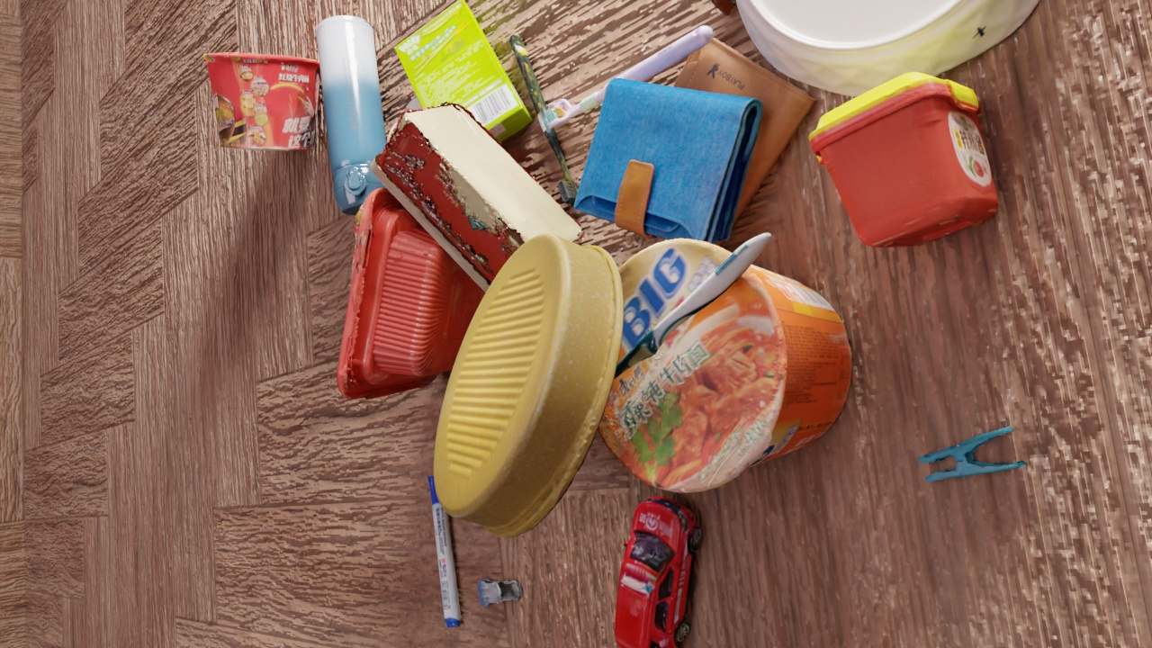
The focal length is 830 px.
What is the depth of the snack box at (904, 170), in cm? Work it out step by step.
Edge pixels: (830, 177), (980, 103)
Physical size across the view ≈ 9.3 cm
Size in pixels = √((980 - 830)² + (177 - 103)²) = 167 px
Depth = focal length × physical size / size in pixels = 830 × 9.3 / 167 = 46.2 cm
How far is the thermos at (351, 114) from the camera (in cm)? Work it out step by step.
Edge pixels: (335, 16), (356, 212)
Physical size across the view ≈ 21.7 cm
Size in pixels = √((356 - 335)² + (212 - 16)²) = 197 px
Depth = focal length × physical size / size in pixels = 830 × 21.7 / 197 = 91.4 cm
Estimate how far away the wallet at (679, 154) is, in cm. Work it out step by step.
Edge pixels: (689, 89), (649, 235)
Physical size across the view ≈ 10.7 cm
Size in pixels = √((689 - 649)² + (235 - 89)²) = 151 px
Depth = focal length × physical size / size in pixels = 830 × 10.7 / 151 = 58.8 cm
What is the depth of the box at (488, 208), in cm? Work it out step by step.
Edge pixels: (371, 165), (581, 235)
Physical size across the view ≈ 18.2 cm
Size in pixels = √((581 - 371)² + (235 - 165)²) = 221 px
Depth = focal length × physical size / size in pixels = 830 × 18.2 / 221 = 68.4 cm
